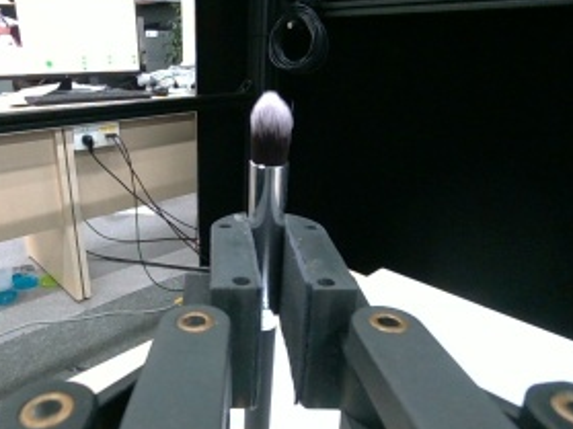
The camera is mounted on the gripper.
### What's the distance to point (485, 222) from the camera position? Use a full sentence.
Seen from the camera, point (485, 222) lies at a depth of 110.2 cm.

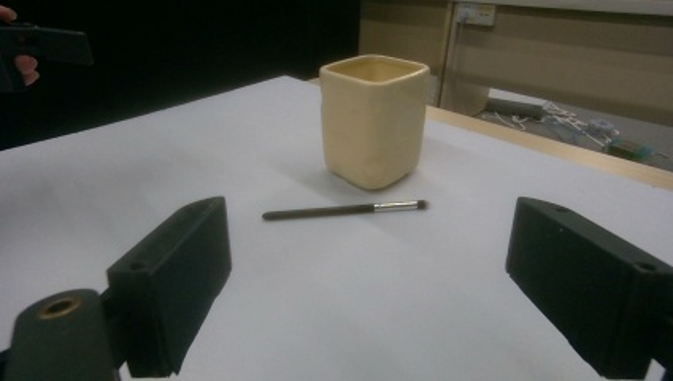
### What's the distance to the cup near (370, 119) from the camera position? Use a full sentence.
Seen from the camera, the cup near (370, 119) lies at a depth of 29.9 cm.

